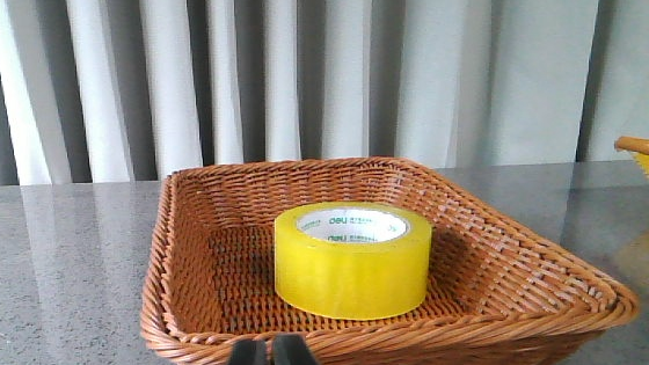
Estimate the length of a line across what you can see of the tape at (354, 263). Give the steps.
Actual size ≈ 10.5 cm
Opposite edges: (275, 261), (429, 261)
Size in pixels = 429 − 275 = 154 px
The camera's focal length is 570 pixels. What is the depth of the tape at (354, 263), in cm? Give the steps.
Depth = focal length × actual size / size in pixels = 570 × 10.5 / 154 = 38.9 cm
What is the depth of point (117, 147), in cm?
74.8
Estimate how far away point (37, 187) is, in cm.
73.9
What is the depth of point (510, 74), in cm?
76.1
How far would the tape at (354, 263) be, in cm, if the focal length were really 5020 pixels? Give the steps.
Depth = focal length × actual size / size in pixels = 5020 × 10.5 / 154 = 342.3 cm
